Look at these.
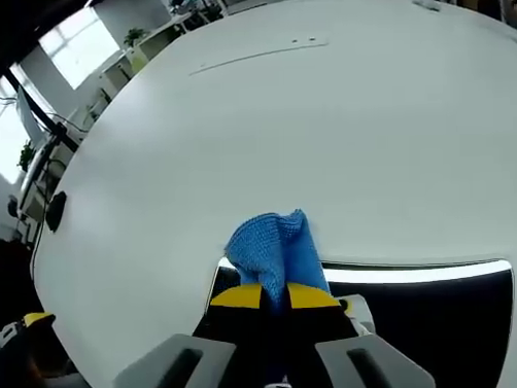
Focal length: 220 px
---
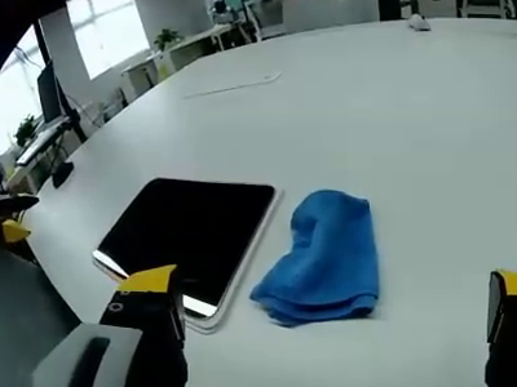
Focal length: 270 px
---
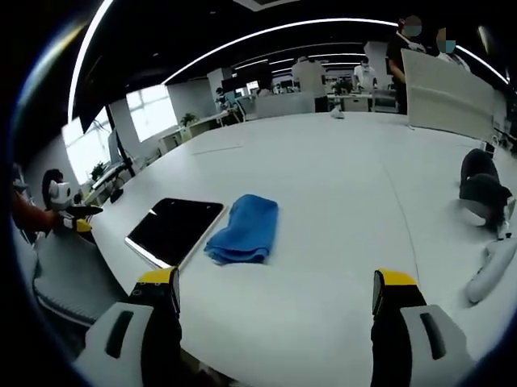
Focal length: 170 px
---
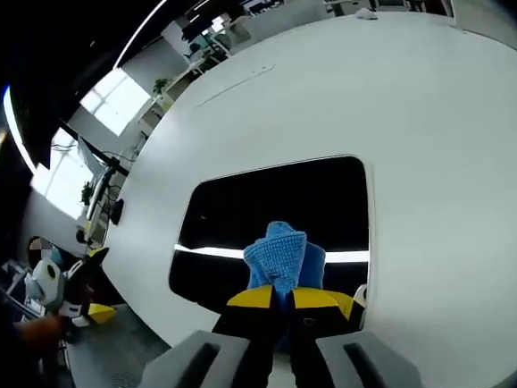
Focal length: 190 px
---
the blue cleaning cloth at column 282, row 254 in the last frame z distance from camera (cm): 10.2
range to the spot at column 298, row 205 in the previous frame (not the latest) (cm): 26.3
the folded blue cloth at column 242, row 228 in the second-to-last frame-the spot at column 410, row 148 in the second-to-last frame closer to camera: folded blue cloth at column 242, row 228 in the second-to-last frame
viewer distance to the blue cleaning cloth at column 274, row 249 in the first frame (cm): 11.3
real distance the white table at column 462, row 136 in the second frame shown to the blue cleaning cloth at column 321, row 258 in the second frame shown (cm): 21.5
